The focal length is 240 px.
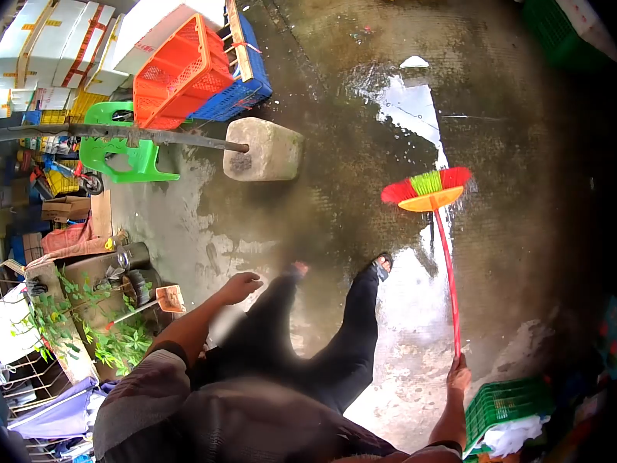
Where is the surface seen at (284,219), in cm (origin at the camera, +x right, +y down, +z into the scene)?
(-12.8, -6.3, 124.1)

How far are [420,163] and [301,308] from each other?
97.2 centimetres

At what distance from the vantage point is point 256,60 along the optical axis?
37.96 inches

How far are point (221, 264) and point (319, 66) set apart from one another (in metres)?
1.308

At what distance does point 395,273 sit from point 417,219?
31.2cm

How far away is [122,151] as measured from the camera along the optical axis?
4.328ft

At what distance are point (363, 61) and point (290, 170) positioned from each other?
2.216ft

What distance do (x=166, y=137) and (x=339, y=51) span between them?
3.153ft

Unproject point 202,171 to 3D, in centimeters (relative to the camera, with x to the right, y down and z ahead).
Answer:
(-67.4, -38.2, 136.9)

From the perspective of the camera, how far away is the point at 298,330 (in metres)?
1.314

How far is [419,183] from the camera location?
0.941m

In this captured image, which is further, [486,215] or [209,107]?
[209,107]

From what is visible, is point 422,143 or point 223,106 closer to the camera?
point 422,143

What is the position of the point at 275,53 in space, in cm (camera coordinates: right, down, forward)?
(-17.9, -100.7, 105.2)

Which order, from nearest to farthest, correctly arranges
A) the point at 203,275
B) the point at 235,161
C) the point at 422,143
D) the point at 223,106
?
the point at 235,161
the point at 422,143
the point at 223,106
the point at 203,275

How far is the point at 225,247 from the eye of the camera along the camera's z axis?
1.408m

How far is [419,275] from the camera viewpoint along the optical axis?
112.7 cm

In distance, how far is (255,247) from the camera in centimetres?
133.3

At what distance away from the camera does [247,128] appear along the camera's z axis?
847 millimetres

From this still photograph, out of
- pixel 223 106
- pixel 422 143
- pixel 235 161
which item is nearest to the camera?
pixel 235 161

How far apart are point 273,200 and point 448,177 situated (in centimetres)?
88.2

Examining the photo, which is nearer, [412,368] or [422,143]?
[422,143]

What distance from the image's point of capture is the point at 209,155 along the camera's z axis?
1332 mm
